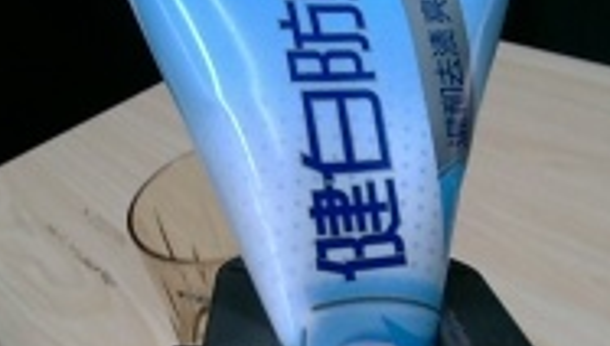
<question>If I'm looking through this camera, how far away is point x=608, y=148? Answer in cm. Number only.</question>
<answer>40.4</answer>
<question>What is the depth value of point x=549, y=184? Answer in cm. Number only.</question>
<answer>38.8</answer>
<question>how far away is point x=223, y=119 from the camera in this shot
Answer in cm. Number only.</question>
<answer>8.3</answer>
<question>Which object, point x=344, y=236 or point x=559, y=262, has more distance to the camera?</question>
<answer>point x=559, y=262</answer>
